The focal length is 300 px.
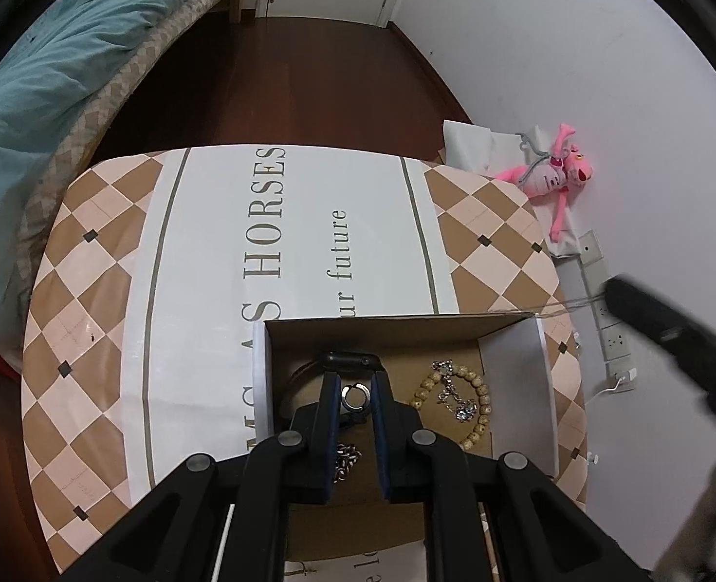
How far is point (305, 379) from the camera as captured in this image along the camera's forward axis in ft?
0.630

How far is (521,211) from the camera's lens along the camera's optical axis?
12.76 inches

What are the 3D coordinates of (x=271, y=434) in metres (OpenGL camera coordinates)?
(-0.039, -0.064, -0.120)

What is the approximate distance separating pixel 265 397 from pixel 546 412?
17.2 cm

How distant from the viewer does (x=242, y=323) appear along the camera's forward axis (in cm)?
19.7

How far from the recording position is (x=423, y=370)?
21.5cm

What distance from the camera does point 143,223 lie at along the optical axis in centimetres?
20.2

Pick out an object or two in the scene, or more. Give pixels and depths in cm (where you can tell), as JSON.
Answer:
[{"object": "dark watch", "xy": [348, 361], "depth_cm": 17.2}, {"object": "sparkly silver chain", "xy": [456, 400]}, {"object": "plain silver ring", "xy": [355, 398]}, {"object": "cardboard box", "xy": [400, 329], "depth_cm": 17.0}]

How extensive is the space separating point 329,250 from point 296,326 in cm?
10.5

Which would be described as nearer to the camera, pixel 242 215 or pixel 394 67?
pixel 242 215

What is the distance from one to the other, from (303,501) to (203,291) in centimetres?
17.4

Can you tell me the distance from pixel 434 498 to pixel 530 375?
15.8cm

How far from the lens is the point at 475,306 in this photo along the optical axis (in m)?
0.251

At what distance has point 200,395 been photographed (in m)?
0.171

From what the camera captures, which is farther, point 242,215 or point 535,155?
point 535,155

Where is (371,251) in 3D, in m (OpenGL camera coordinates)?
(0.011, 0.032, -0.244)

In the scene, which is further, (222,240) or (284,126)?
(284,126)

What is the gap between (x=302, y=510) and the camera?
157mm
